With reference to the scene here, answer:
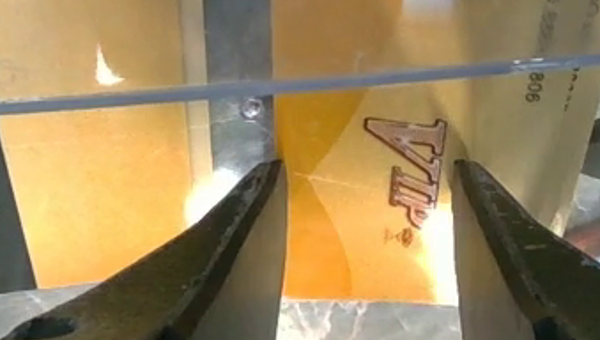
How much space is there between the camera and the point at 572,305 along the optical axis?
8.1 centimetres

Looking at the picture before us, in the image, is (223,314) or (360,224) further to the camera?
(360,224)

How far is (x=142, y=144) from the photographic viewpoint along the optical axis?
159 mm

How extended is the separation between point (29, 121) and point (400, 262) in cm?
7.9

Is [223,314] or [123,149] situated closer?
[223,314]

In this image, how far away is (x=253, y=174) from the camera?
0.460 ft

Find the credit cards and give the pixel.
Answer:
(76, 46)

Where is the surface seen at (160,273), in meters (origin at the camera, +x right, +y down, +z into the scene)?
(-0.016, 0.012, 0.095)

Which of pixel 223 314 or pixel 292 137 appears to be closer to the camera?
pixel 223 314

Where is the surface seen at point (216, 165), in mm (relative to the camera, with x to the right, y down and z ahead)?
(-17, -1, 166)

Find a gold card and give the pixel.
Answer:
(413, 64)

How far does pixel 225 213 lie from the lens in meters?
0.119

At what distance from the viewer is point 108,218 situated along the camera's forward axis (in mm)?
170

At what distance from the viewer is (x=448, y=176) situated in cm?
15.0

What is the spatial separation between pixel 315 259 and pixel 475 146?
4.1cm

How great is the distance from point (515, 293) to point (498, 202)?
1.31 inches

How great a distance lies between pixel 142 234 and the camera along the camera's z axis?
0.174 metres

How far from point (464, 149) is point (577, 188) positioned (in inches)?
1.00

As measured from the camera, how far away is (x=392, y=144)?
145 millimetres
